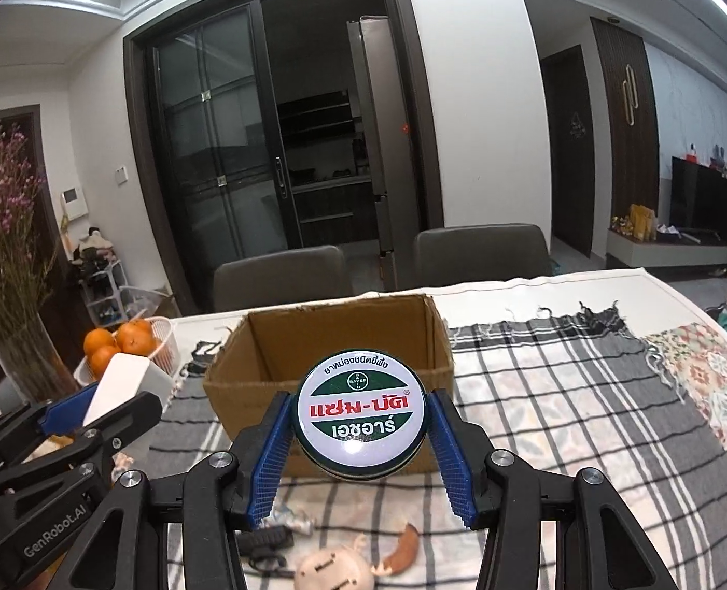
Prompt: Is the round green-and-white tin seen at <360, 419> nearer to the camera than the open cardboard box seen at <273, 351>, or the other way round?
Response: The round green-and-white tin, I think.

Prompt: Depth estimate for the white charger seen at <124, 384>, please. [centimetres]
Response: Maybe 12.8 centimetres.

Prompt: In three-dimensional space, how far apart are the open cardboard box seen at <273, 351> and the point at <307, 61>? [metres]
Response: I get 3.640 metres.

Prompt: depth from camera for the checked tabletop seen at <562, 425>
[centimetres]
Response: It's about 32.2 centimetres away.

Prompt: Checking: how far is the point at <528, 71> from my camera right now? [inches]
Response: Roughly 43.9 inches from the viewpoint.

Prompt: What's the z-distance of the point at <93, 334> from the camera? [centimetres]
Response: It's 50.9 centimetres away.

